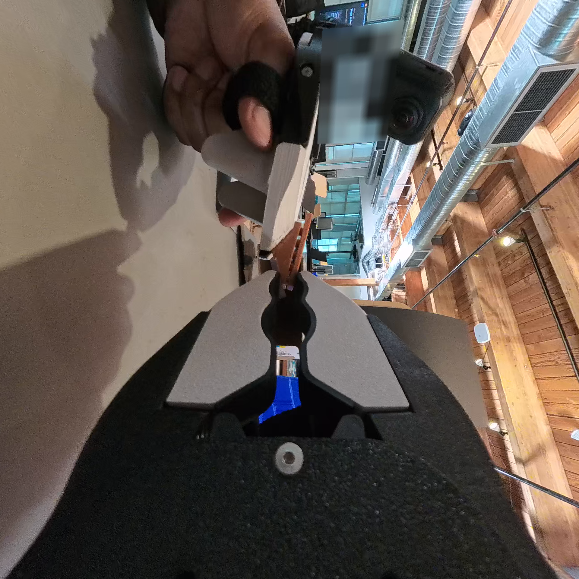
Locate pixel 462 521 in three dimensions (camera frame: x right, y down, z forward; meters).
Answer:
(0.030, 0.040, 0.042)

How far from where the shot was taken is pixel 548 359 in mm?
2694

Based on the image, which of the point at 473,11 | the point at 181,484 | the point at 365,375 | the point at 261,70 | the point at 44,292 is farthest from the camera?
the point at 473,11

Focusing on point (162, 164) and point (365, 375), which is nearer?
point (365, 375)

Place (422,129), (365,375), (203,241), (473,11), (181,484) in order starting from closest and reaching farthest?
(181,484)
(365,375)
(422,129)
(203,241)
(473,11)

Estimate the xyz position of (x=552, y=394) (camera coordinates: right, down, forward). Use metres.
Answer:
(2.877, 1.152, 2.662)

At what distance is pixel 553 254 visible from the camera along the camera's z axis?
221.2cm

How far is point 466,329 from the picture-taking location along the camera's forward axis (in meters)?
0.713

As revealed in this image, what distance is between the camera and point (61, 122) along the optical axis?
11.1 cm

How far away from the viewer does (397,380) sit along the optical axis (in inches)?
2.80

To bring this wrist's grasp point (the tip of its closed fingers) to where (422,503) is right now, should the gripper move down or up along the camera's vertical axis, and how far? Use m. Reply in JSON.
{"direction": "down", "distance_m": 0.048}

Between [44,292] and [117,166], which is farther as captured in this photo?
[117,166]

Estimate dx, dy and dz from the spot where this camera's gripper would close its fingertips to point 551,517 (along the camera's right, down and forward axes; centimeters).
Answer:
(261.4, 227.9, 227.7)

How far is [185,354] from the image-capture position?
0.253 ft

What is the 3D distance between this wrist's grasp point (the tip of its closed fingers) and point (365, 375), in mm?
83

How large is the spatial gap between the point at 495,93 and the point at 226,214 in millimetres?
3340

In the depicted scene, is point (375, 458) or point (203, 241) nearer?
point (375, 458)

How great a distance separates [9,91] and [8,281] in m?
0.072

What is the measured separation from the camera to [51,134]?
0.107m

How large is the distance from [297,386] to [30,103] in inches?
11.87

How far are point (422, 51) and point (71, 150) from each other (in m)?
6.110

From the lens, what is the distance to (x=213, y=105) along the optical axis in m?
0.156

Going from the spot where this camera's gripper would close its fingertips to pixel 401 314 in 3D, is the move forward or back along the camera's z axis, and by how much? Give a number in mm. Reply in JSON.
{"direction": "forward", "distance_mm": 509}

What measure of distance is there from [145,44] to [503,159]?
4.454 metres

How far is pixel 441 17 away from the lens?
373.3cm

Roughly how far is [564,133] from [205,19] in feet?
13.036

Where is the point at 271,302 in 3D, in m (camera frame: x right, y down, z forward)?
(-0.007, 0.005, 0.101)
